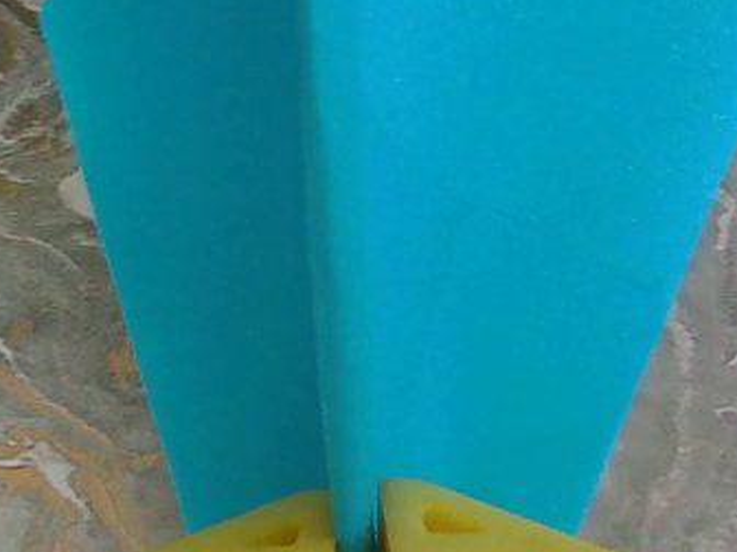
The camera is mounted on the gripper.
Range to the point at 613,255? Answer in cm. roughly 11.6 cm
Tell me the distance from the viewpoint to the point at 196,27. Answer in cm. roughly 11.7 cm
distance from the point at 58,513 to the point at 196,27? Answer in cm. roughly 6.7 cm
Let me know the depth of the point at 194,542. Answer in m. roughly 0.079 m
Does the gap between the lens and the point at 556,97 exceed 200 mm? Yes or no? no
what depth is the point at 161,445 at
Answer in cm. roughly 11.3 cm
